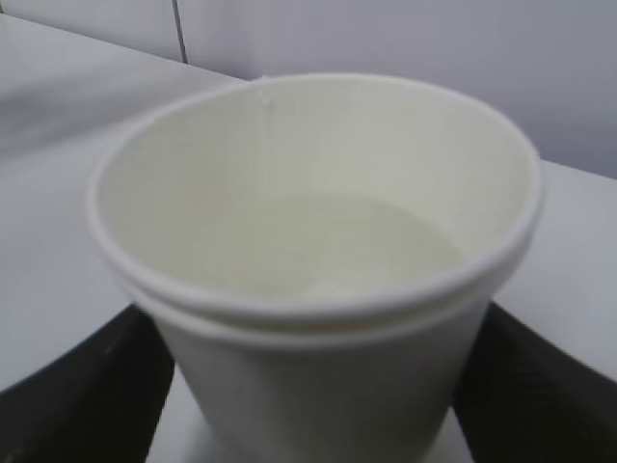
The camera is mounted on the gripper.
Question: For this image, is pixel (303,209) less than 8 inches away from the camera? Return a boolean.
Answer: True

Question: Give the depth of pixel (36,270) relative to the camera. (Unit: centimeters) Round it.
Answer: About 20 centimeters.

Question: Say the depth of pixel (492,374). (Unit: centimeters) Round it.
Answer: About 9 centimeters.

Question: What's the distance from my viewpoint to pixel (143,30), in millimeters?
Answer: About 452 millimeters.

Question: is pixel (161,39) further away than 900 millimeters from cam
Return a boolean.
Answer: False

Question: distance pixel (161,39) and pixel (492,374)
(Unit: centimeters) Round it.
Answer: About 43 centimeters.

